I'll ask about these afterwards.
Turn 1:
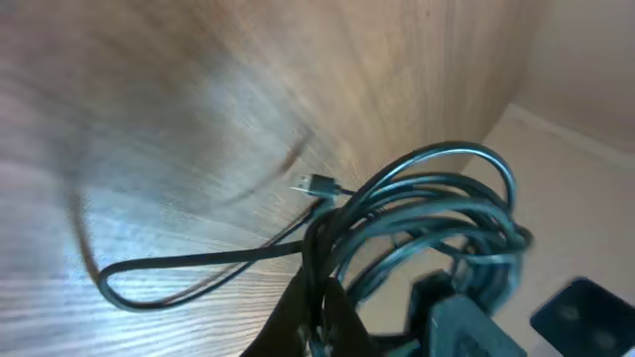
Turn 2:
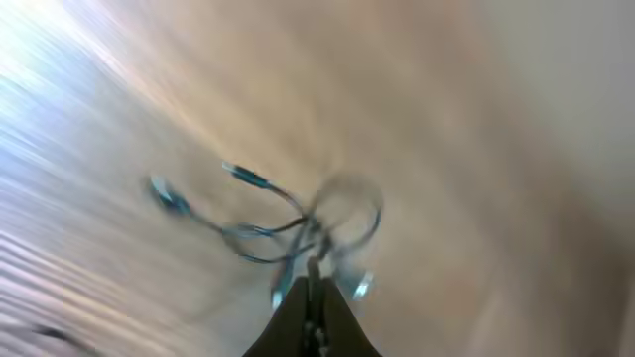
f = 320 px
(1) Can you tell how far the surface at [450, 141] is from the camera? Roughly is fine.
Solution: It's roughly 16 inches from the lens.
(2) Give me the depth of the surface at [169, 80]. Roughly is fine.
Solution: Looks like 9 inches.
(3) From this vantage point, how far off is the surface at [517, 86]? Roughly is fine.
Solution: Close to 18 inches.
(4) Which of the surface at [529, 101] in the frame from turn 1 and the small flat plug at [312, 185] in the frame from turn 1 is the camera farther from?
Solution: The surface at [529, 101] in the frame from turn 1 is the farther one.
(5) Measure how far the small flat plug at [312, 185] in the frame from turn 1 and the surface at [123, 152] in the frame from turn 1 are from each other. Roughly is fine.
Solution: Best guess: 6 inches.
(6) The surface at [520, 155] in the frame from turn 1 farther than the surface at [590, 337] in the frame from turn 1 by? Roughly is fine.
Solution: Looks like 22 inches.
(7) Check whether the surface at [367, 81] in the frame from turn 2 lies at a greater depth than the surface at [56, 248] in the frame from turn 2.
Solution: yes
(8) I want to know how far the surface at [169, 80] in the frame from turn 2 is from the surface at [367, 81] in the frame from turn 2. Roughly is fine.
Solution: Around 7 inches.
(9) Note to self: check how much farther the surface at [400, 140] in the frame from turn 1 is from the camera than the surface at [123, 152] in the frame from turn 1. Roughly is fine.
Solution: That's about 9 inches.
